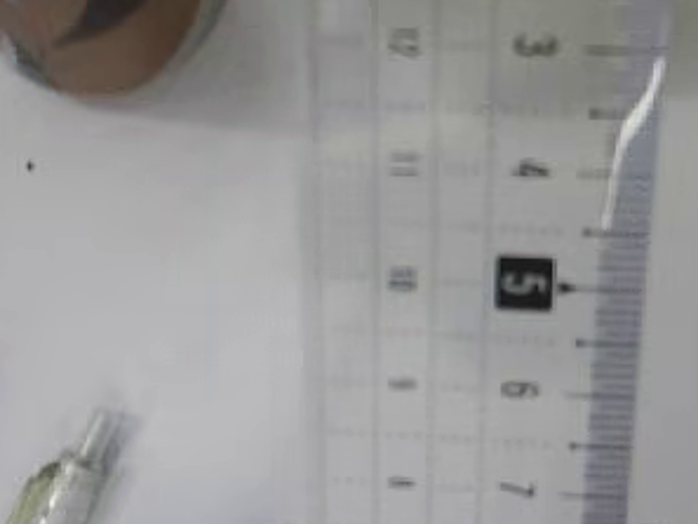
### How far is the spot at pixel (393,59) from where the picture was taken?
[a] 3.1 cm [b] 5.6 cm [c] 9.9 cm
c

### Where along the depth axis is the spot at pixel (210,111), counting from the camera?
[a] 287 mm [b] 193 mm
a

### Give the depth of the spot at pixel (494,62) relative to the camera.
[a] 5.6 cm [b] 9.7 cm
b

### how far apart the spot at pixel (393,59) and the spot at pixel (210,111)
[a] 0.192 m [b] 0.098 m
a

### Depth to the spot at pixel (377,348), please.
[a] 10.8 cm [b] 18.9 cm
a

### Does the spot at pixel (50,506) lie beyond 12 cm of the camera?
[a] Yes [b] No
a

